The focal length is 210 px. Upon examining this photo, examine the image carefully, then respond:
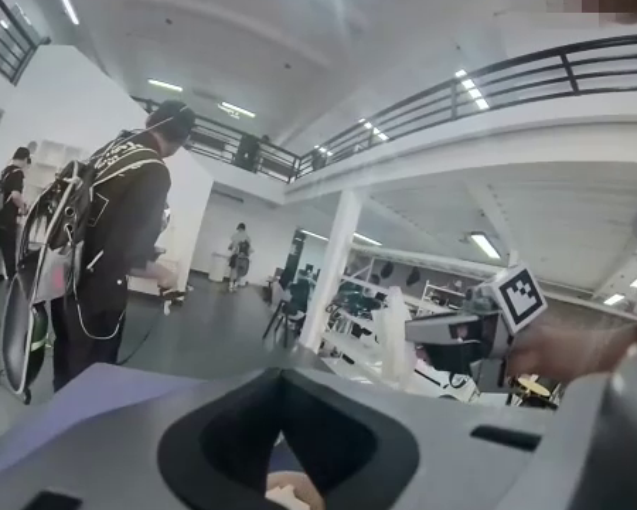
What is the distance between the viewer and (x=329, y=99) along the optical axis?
489.0 cm

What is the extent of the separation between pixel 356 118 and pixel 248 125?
11.983 ft

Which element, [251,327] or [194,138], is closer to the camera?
[251,327]

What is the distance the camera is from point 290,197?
4.669 metres

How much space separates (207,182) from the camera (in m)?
2.825

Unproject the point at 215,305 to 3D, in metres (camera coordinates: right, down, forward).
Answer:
(-1.761, 0.875, 3.339)

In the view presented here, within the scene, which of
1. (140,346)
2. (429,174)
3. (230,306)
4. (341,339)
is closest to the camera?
(140,346)

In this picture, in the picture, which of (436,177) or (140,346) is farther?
(436,177)

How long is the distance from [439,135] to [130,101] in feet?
12.568

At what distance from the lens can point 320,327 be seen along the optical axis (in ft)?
9.885

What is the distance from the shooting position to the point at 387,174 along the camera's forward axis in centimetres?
251.0

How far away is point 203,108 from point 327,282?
22.549ft

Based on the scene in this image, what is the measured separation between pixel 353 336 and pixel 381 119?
3563 millimetres

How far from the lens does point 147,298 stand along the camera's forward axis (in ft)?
8.127

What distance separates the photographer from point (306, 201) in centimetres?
428.4

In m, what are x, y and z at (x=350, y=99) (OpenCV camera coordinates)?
(0.899, -3.812, 4.715)

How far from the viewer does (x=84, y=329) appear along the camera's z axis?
0.474 m

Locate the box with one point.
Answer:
(292, 507)
